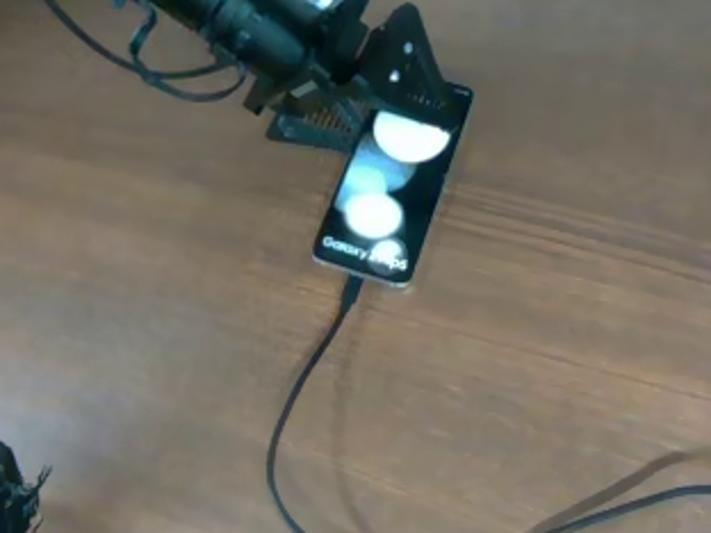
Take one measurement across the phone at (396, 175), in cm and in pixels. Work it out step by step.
Actual span ≈ 7.2 cm
Edge pixels: (350, 160), (441, 191)
Span in the image = √((441 - 350)² + (191 - 160)²) = 96 px
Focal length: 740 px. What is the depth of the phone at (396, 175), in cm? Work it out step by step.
Distance from the camera = focal length · actual span / span in the image = 740 · 7.2 / 96 = 55.5 cm
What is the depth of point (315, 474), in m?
0.450
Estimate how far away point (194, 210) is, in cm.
56.7
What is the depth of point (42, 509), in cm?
47.6
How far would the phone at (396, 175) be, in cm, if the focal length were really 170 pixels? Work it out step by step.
Distance from the camera = focal length · actual span / span in the image = 170 · 7.2 / 96 = 12.8 cm
